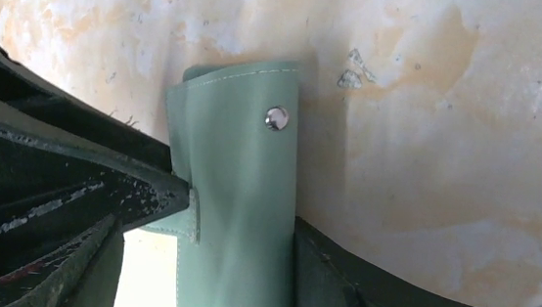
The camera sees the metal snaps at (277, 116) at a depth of 11.9 centimeters.
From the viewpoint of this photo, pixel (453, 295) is 12.2 centimeters away.
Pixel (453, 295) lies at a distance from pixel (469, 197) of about 2.8 centimeters.
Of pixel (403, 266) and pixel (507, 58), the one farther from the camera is pixel (403, 266).
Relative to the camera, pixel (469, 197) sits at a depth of 11.7 centimeters.
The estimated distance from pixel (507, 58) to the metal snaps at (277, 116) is 5.6 centimeters.
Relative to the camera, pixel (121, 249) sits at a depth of 14.6 centimeters.
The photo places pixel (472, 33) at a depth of 11.2 centimeters.
